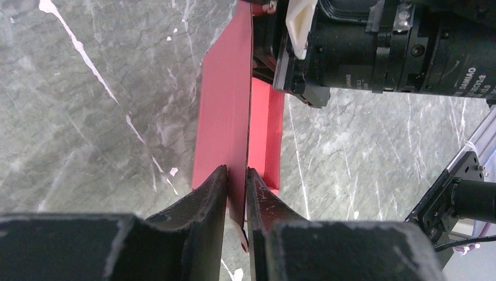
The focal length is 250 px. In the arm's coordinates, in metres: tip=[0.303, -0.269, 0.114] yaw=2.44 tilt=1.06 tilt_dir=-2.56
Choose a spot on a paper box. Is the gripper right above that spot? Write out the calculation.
Paper box: at (225, 112)
Where the gripper would land: (195, 169)
Offset right in the picture ≈ -0.002 m
Offset up in the picture ≈ 0.039 m
Picture right, in the arm's axes = (cos(yaw), sin(yaw)) = (cos(2.44), sin(2.44)) = (-0.764, 0.645)
Picture up, in the arm's axes = (-sin(yaw), cos(yaw)) = (-0.645, -0.764)
Move = offset right · picture right + offset up · picture up = -0.002 · (-0.764, 0.645) + 0.039 · (-0.645, -0.764) = (-0.024, -0.031) m
Goal = tip + move = (0.303, -0.269) + (-0.024, -0.031) = (0.279, -0.300) m
Length of the move = √((-0.024)² + (-0.031)²) = 0.039 m
Lined up (within 0.02 m)? 0.039 ≥ 0.02, so no
